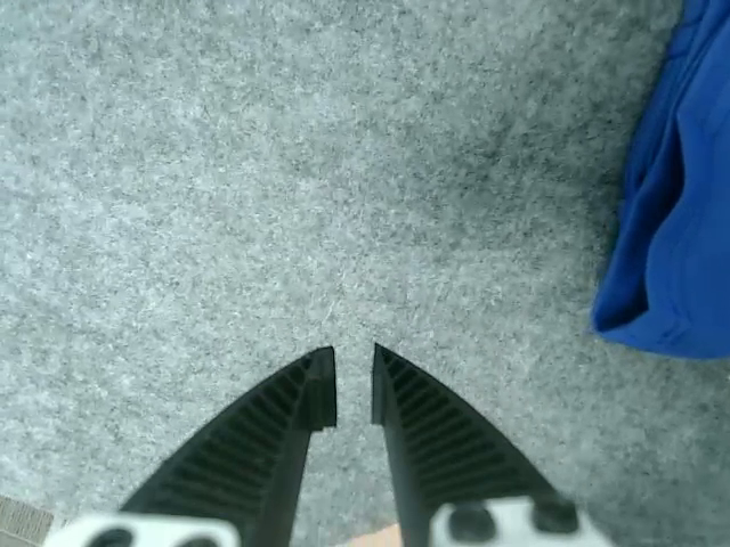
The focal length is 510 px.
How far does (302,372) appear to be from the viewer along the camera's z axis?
0.402 ft

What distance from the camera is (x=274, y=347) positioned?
0.215 m

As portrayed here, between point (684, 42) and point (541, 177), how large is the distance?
6.0cm

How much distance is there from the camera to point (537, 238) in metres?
0.197

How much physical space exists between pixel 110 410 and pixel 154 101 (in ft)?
0.435

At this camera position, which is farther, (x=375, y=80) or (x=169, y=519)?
(x=375, y=80)

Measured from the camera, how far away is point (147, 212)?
199mm

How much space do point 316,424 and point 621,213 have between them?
0.137 metres

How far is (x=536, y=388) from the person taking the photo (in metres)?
0.214

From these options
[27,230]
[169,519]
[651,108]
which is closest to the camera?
[169,519]

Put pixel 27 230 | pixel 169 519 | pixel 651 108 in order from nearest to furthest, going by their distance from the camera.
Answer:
pixel 169 519 < pixel 651 108 < pixel 27 230

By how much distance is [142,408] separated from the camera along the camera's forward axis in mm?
226

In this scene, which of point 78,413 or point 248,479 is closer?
point 248,479

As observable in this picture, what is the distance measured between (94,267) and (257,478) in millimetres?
153

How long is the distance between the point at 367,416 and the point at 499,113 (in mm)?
134

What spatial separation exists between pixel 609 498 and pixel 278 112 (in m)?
0.213

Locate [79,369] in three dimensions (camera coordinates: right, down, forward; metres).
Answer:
(-0.121, 0.040, 0.220)

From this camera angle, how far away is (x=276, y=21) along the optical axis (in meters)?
0.178

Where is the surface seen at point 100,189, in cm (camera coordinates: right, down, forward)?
(-10.0, -3.3, 19.7)

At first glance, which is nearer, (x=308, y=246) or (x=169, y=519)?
(x=169, y=519)

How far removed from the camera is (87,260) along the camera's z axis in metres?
0.206

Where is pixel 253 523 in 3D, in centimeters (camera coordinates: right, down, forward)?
(-1.6, 3.7, 7.8)

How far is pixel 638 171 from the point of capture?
0.179 metres
